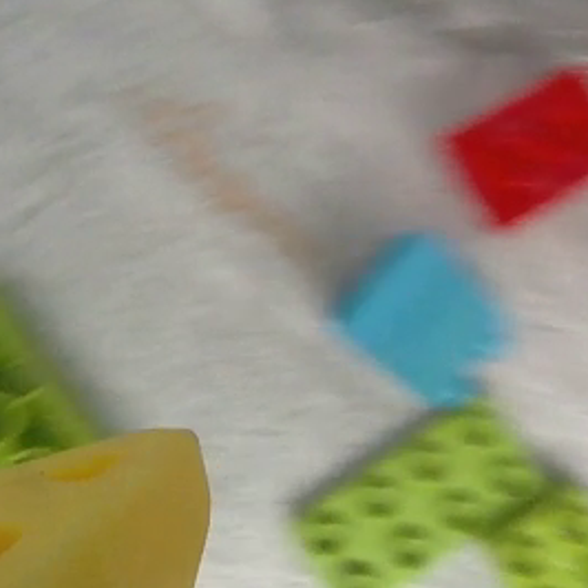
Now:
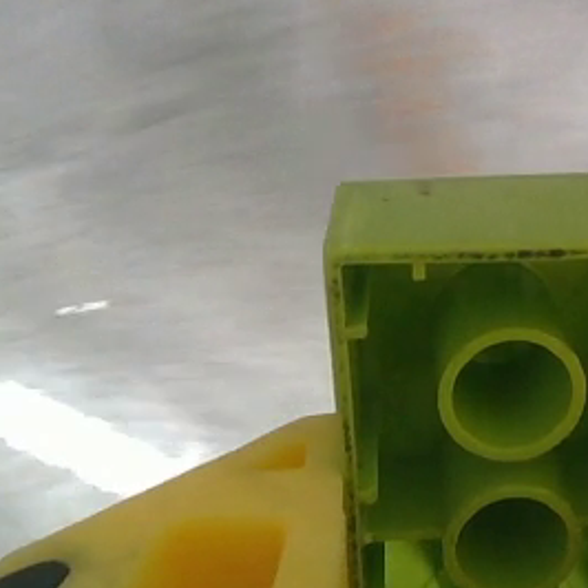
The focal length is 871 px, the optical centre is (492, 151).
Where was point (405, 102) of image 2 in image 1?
[191, 154]
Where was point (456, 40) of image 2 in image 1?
[212, 104]
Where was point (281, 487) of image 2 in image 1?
on the gripper
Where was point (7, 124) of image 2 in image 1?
out of view
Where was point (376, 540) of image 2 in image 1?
on the gripper
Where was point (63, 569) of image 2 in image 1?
on the gripper
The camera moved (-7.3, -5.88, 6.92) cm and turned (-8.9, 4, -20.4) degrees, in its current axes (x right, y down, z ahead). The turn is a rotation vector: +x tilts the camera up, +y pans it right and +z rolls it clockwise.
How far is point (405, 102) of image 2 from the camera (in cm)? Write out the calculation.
In image 1: (191, 154)
Lens distortion: small
Without the rotation = (191, 154) rotated by (8.9, -4, 20.4) degrees = (158, -103)
Disparity in x = 158 − 405 = -247 px
Pixels from centre = 158 − 492 = -334 px
Depth = (focal length × move right − pixels from centre × move ahead) / disparity = (871 × (-7.3) − (-334) × 6.92) / (-247) = (-6358.3 − (-2311.28)) / (-247) = -4047.02 / (-247) = 16.4 cm
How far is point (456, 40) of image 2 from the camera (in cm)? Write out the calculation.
In image 1: (212, 104)
Lens distortion: small
Without the rotation = (212, 104) rotated by (8.9, -4, 20.4) degrees = (196, -146)
Disparity in x = 196 − 456 = -260 px
Pixels from centre = 196 − 492 = -296 px
Depth = (focal length × move right − pixels from centre × move ahead) / disparity = (871 × (-7.3) − (-296) × 6.92) / (-260) = (-6358.3 − (-2048.32)) / (-260) = -4309.98 / (-260) = 16.6 cm
